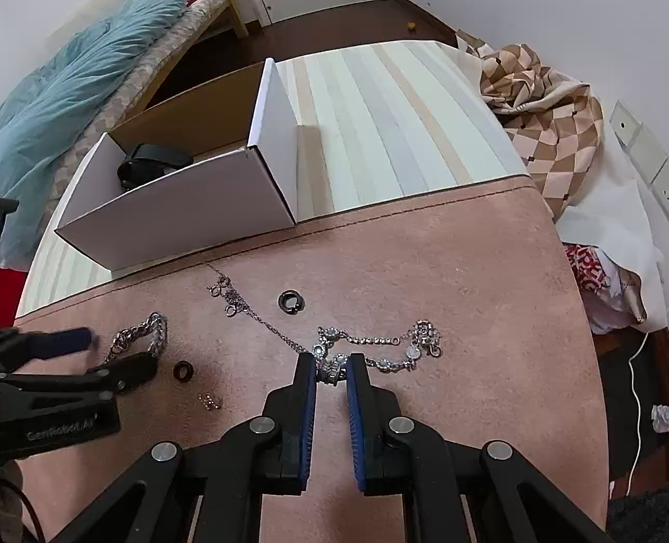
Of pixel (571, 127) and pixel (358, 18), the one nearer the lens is pixel (571, 127).
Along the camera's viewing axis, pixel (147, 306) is 205 mm out.
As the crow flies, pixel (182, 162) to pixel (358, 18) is 1952 mm.
